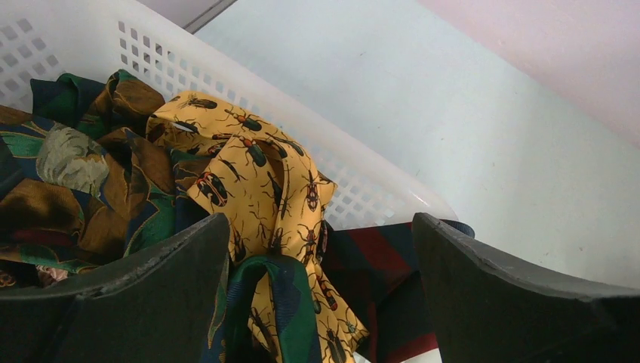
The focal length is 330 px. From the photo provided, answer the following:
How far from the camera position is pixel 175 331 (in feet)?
0.319

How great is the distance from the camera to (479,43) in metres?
0.516

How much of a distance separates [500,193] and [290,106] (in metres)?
0.299

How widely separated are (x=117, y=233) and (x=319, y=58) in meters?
0.302

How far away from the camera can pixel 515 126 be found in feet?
1.495

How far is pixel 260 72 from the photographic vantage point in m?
0.368

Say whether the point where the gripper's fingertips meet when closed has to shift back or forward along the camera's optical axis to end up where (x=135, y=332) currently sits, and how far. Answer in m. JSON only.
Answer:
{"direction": "back", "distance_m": 0.073}

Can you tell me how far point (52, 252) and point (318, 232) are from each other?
0.500 feet

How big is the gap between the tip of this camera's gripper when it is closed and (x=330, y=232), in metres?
0.135

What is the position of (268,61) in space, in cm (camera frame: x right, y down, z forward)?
(-6.3, -14.1, 37.8)

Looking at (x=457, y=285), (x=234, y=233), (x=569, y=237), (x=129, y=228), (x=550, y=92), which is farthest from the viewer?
(x=550, y=92)

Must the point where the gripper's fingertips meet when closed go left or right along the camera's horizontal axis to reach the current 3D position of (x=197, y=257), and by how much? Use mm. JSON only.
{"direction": "left", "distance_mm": 41}

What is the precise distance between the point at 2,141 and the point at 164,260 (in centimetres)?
18.1

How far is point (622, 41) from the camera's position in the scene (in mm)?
436

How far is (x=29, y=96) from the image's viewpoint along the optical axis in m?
0.230

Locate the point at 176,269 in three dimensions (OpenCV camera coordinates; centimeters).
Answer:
(-4.4, 2.6, 9.7)

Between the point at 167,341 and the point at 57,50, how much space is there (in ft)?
0.810

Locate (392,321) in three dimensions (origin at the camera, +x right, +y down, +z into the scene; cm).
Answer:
(4.5, 9.0, 20.9)

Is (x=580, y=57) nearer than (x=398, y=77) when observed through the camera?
No

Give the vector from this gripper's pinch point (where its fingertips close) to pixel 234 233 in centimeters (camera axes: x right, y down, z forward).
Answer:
(-4.6, 1.0, 3.0)

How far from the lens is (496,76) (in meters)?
0.491

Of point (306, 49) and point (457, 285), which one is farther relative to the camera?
point (306, 49)

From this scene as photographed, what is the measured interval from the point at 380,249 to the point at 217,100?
16.1 cm

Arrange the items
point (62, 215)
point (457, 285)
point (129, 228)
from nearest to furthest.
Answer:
point (457, 285) → point (129, 228) → point (62, 215)

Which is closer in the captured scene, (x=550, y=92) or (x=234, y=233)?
(x=234, y=233)

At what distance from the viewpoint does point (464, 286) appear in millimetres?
94

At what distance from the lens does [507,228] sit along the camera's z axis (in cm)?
37.4
